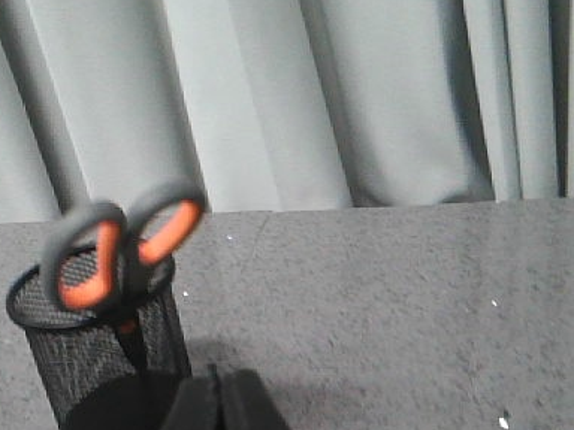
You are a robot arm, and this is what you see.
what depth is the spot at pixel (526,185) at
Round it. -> Estimated at 63 centimetres.
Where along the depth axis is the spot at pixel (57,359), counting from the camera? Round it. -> It's 35 centimetres away.
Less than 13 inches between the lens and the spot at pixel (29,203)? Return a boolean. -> false
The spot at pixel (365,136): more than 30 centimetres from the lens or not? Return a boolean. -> true
